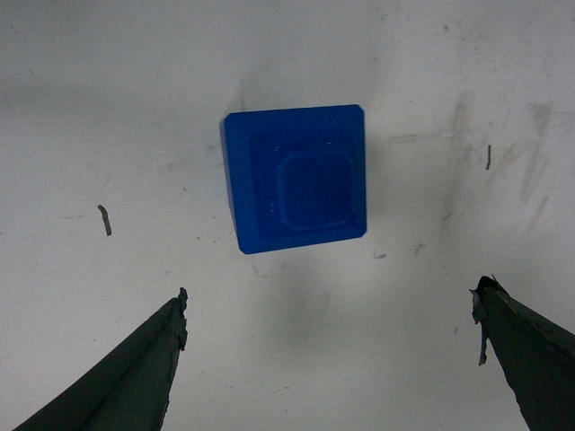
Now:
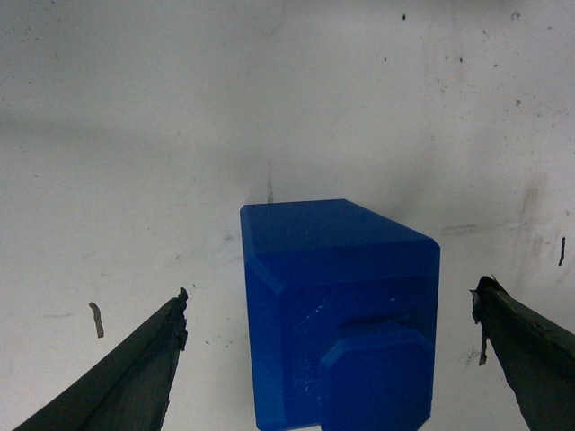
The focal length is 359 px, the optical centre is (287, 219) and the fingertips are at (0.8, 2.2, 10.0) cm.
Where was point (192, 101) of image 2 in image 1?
[173, 29]
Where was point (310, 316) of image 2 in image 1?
[271, 154]
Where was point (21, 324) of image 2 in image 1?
[42, 225]
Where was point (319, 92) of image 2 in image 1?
[279, 21]
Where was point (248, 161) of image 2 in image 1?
[223, 81]
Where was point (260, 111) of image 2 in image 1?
[230, 39]
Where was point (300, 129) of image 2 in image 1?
[265, 53]
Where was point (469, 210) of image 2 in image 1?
[410, 122]
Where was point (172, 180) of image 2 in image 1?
[160, 98]
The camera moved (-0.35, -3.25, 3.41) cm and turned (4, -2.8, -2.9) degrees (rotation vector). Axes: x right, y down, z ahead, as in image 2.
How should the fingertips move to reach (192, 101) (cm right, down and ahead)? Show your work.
In image 1: (173, 29)
Lens distortion: small
With the camera's turn undone = (173, 29) rotated by (-4, 2.8, 2.9) degrees = (204, 57)
Disparity in y = 57 - 101 = -44 px
Pixels from centre = 57 - 219 = -162 px
Depth = (focal length * move down - pixels from centre * move ahead) / disparity = (359 * (-3.25) - (-162) * 3.41) / (-44) = (-1166.75 - (-552.42)) / (-44) = -614.33 / (-44) = 14.0 cm
Right of the camera = (x - centre x) * depth / focal length = (192 - 287) * 14.0 / 359 = -3.7 cm
Down from the camera = (y - centre y) * depth / focal length = (101 - 219) * 14.0 / 359 = -4.6 cm
From the fingertips = (right, down, depth) - fingertips = (-3.7, -4.6, 14.0) - (0.8, 2.2, 10.0) = (-4.5, -6.8, 4.0) cm
Between the fingers? no
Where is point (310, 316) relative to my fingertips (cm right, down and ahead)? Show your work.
In image 1: (271, 154)
Lens distortion: small
With the camera's turn undone = (271, 154) rotated by (-4, 2.8, 2.9) degrees = (291, 179)
Disparity in y = 179 - 316 = -137 px
Pixels from centre = 179 - 219 = -40 px
Depth = (focal length * move down - pixels from centre * move ahead) / disparity = (359 * (-3.25) - (-40) * 3.41) / (-137) = (-1166.75 - (-136.4)) / (-137) = -1030.35 / (-137) = 7.5 cm
Right of the camera = (x - centre x) * depth / focal length = (310 - 287) * 7.5 / 359 = 0.5 cm
Down from the camera = (y - centre y) * depth / focal length = (316 - 219) * 7.5 / 359 = 2.0 cm
From the fingertips = (right, down, depth) - fingertips = (0.5, 2.0, 7.5) - (0.8, 2.2, 10.0) = (-0.3, -0.2, -2.5) cm
Between the fingers? maybe
